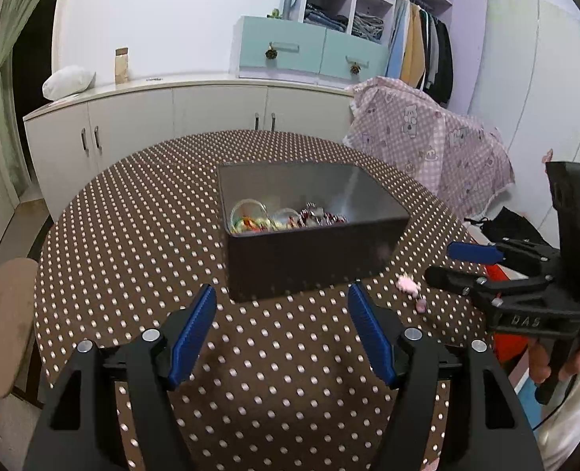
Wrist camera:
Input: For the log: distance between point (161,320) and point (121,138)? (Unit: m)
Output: ~0.949 m
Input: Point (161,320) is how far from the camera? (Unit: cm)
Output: ~14.7 cm
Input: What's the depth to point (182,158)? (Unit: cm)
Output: ~33.5 cm
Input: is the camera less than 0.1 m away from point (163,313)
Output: no
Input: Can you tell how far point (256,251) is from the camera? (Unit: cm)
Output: ~14.2 cm
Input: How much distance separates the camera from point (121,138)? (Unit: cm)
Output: ~75.1 cm
